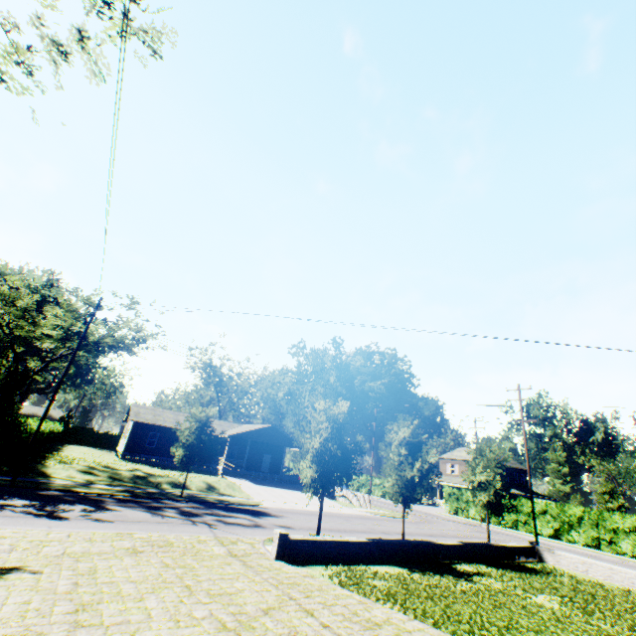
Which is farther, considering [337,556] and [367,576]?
[337,556]

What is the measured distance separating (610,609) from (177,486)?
89.4ft

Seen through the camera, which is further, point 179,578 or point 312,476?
point 312,476

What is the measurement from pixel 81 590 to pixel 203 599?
8.37 ft

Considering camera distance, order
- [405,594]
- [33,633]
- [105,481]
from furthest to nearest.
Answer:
1. [105,481]
2. [405,594]
3. [33,633]

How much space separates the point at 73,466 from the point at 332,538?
23.6 m

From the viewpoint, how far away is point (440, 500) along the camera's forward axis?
5425 cm

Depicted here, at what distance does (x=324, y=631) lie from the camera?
5.98 meters

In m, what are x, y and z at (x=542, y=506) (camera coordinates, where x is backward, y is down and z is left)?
(-34.34, 20.34, -24.20)

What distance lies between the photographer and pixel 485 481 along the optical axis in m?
22.8

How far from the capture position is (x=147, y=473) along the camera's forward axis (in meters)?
28.1

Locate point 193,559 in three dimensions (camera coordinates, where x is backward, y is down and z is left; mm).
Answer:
(-10602, 8067, 4158)

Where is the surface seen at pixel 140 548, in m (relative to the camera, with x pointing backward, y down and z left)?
(-10.99, 7.95, 6.13)

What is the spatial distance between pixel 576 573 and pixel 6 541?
27.1 metres

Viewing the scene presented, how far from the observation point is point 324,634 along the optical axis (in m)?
5.85

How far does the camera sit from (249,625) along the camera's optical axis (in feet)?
19.4

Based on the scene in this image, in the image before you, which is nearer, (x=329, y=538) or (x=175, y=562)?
(x=175, y=562)

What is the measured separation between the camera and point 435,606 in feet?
28.2

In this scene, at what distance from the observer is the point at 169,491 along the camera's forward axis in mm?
23859

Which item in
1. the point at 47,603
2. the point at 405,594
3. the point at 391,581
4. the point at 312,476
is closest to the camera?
the point at 47,603

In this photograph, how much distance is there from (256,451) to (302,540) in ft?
109

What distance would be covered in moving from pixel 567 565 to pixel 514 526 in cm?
2140

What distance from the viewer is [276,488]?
34.5 m
